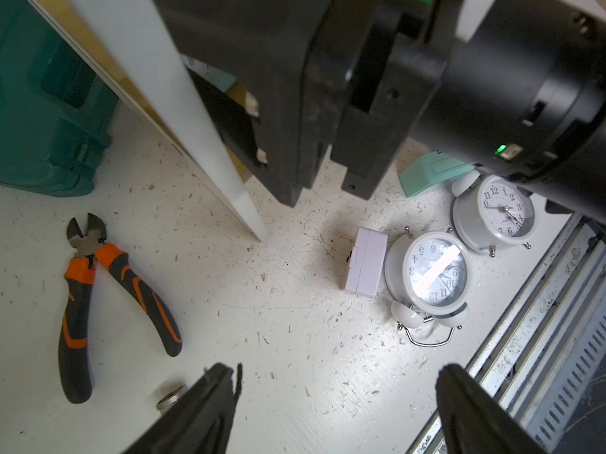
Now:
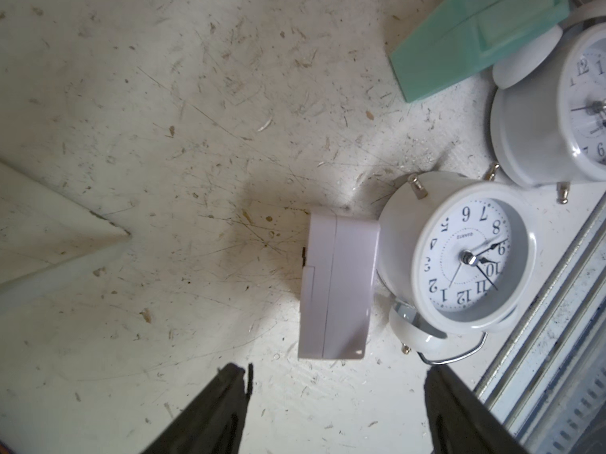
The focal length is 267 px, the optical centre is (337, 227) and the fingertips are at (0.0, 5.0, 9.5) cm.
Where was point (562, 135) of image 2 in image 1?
[482, 218]
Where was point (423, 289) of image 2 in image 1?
[409, 284]
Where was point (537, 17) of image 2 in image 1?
[457, 167]
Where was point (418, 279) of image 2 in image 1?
[406, 277]
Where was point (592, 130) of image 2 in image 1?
[503, 220]
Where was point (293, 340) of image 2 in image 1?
[333, 313]
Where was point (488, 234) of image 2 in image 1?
[446, 262]
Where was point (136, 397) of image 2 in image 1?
[245, 323]
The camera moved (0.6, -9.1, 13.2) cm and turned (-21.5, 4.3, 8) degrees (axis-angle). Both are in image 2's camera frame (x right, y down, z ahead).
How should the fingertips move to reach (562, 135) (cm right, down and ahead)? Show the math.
Match in image 1: (482, 218)
Lens distortion: small
Corrected for the turn = (482, 218) rotated by (21.5, -4.3, -8) degrees = (460, 93)
Shift in x = 460 - 562 = -102 px
Pixels from centre = 460 - 337 = 123 px
Depth = (focal length × move right - pixels from centre × move ahead) / shift = (267 × 0.6 - 123 × 13.2) / (-102) = (160.2 - 1623.6) / (-102) = -1463.4 / (-102) = 14.3 cm
Right of the camera ≈ 12.1 cm
Down from the camera ≈ -4.6 cm
Offset = (right, down, depth) - fingertips = (12.1, -4.6, 14.3) - (0.0, 5.0, 9.5) = (12.1, -9.6, 4.8) cm
Would closing now pinch that exact spot? no
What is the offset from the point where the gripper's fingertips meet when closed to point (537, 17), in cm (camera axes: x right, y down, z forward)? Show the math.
Match in image 1: (457, 167)
Lens distortion: small
Corrected for the turn = (457, 167) rotated by (21.5, -4.3, -8) degrees = (435, 31)
Shift in x = 435 - 537 = -102 px
Pixels from centre = 435 - 337 = 98 px
Depth = (focal length × move right - pixels from centre × move ahead) / shift = (267 × 0.6 - 98 × 13.2) / (-102) = (160.2 - 1293.6) / (-102) = -1133.4 / (-102) = 11.1 cm
Right of the camera ≈ 8.4 cm
Down from the camera ≈ -8.2 cm
Offset = (right, down, depth) - fingertips = (8.4, -8.2, 11.1) - (0.0, 5.0, 9.5) = (8.4, -13.2, 1.6) cm
Would closing now pinch that exact spot? no
